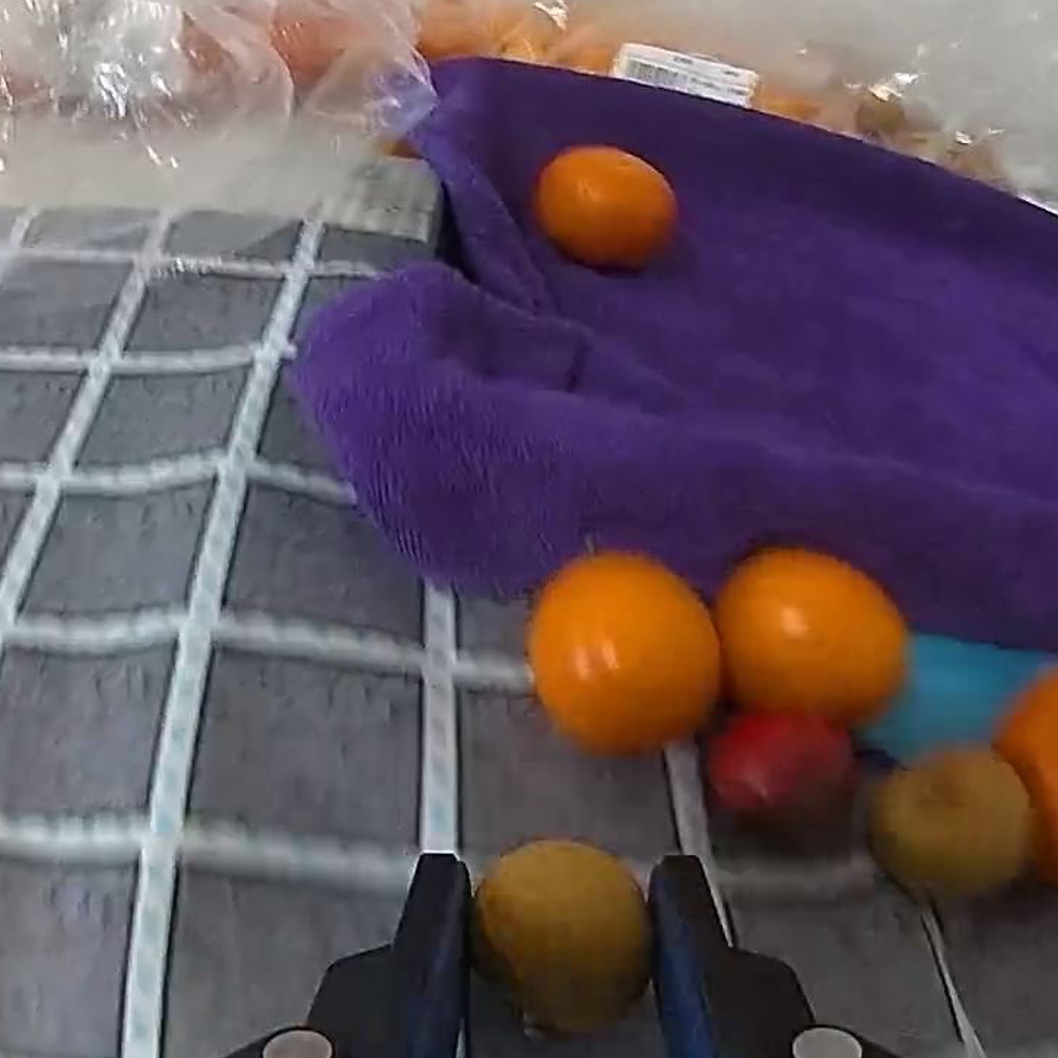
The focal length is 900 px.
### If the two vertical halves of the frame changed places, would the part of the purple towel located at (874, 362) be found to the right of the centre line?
No.

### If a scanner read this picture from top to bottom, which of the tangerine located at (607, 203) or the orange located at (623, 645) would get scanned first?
The tangerine.

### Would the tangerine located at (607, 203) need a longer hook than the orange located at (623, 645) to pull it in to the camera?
Yes.

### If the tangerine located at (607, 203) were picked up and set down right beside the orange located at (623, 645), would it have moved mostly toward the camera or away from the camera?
Toward the camera.

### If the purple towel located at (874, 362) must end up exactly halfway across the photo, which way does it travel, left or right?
Left.

